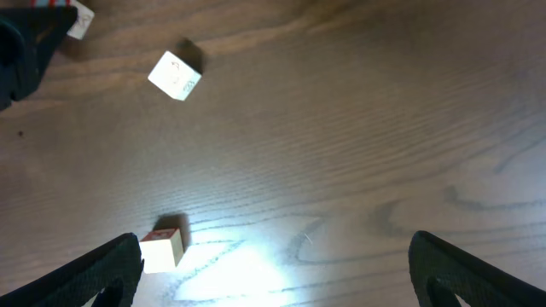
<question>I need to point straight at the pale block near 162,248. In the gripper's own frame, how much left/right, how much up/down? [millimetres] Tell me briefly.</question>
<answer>You'd move 100mm to the left and 114mm down.</answer>
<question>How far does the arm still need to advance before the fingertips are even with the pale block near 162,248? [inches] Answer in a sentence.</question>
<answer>The forward distance from the fingertips along the tool axis to the pale block near 162,248 is 4.8in.</answer>
